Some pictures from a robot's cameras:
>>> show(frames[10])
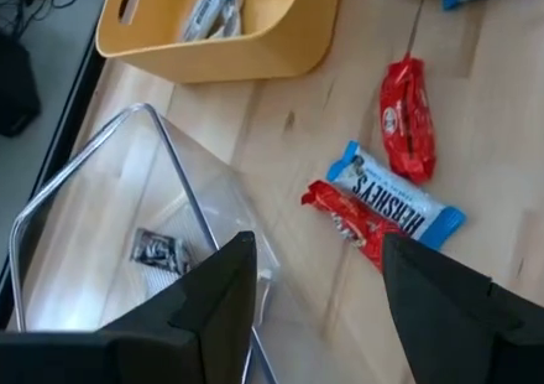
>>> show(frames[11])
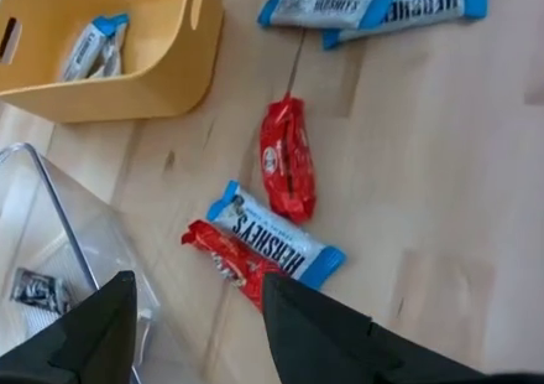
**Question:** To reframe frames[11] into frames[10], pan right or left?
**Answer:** left

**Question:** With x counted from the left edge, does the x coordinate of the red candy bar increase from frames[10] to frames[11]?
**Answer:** no

